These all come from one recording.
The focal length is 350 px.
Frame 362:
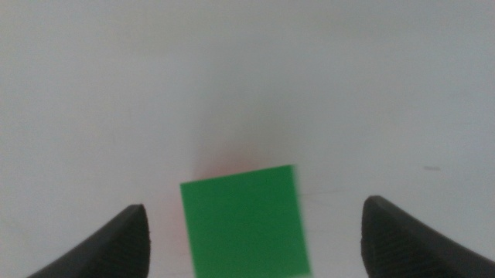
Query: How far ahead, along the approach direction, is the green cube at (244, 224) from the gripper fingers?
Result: 0.7 in
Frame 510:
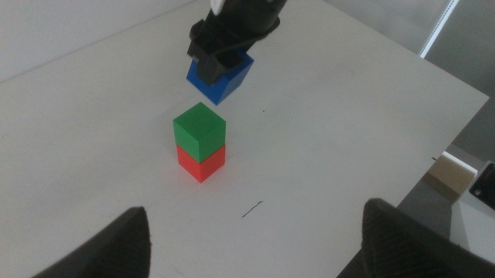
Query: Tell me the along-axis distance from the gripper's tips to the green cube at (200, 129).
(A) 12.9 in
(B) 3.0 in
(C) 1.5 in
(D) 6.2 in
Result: A
